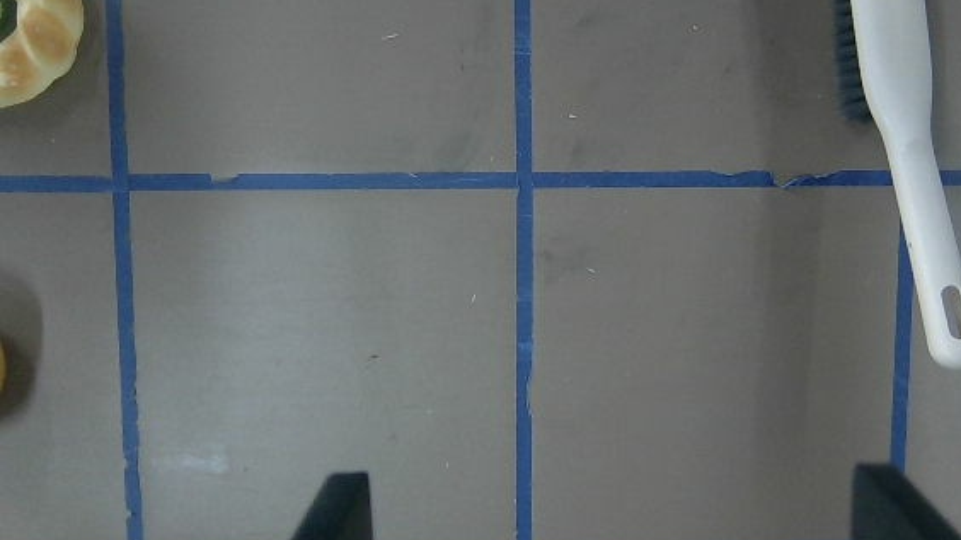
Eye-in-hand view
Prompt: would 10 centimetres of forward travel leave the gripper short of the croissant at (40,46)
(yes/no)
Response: Yes

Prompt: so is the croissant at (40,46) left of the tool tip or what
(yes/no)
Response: Yes

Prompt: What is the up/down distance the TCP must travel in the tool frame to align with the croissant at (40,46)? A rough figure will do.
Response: You need 12 centimetres up.

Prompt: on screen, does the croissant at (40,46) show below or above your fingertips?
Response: The croissant at (40,46) appears above the fingertips in the picture.

